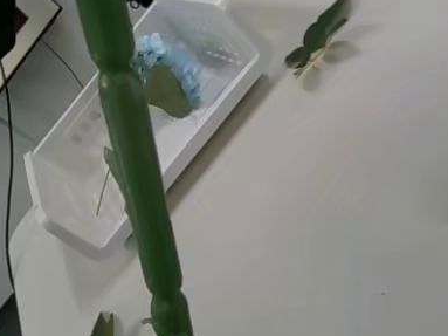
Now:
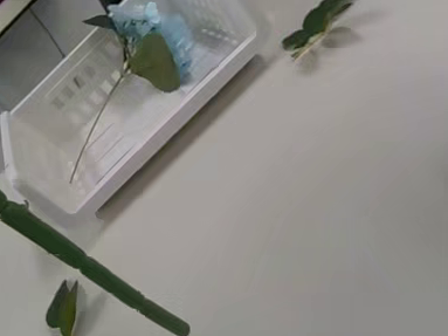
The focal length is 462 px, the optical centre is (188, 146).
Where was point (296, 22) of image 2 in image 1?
[297, 39]
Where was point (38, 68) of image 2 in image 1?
[55, 95]
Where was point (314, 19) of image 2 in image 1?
[313, 34]
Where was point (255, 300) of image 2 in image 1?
[281, 321]
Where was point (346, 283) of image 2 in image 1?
[366, 300]
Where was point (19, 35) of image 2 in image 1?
[34, 66]
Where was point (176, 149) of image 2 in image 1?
[193, 174]
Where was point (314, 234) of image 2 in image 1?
[331, 253]
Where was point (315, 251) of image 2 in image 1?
[333, 269]
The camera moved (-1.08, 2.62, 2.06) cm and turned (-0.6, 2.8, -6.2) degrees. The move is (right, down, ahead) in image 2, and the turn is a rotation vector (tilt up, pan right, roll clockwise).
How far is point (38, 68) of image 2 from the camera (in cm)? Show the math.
Match in image 1: (55, 95)
Lens distortion: small
Without the rotation = (55, 95) rotated by (0.6, -2.8, 6.2) degrees = (37, 74)
Parallax in y = 74 - 68 = 6 px, too small to triangulate
Depth by eye: about 220.9 cm
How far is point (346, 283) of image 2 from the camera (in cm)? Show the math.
Match in image 1: (366, 300)
Lens distortion: small
Without the rotation = (366, 300) rotated by (0.6, -2.8, 6.2) degrees = (323, 309)
Parallax in y = 309 - 283 = 26 px
Pixels from centre = 309 - 146 = 163 px
Depth = (focal length * move down - pixels from centre * move ahead) / parallax = (462 * 2.62 - 163 * 2.06) / 26 = (1210.44 - 335.78) / 26 = 874.66 / 26 = 33.6 cm
